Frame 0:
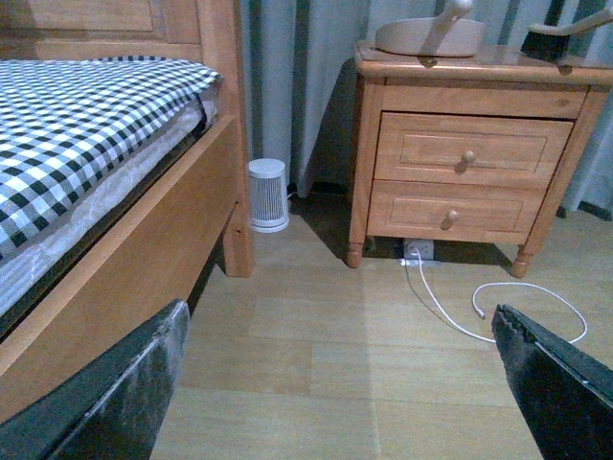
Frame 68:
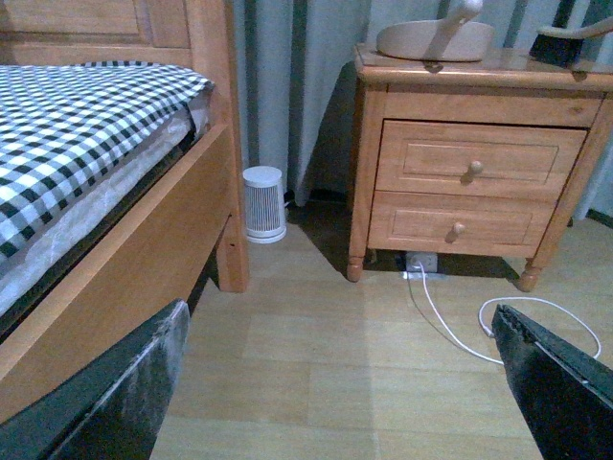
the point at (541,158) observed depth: 760 millimeters
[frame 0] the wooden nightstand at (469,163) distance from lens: 797 millimeters
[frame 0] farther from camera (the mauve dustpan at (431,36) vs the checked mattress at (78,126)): The mauve dustpan
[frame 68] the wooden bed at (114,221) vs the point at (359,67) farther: The point at (359,67)
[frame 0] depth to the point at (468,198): 837 millimeters
